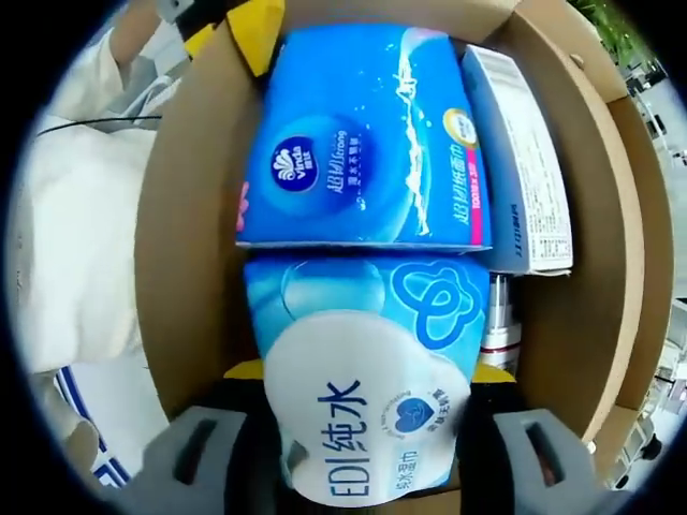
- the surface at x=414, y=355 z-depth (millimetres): 66
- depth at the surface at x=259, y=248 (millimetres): 76
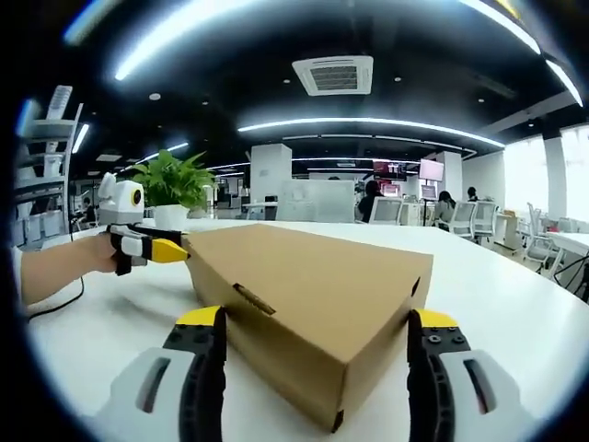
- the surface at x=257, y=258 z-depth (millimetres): 160
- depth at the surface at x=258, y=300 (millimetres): 98
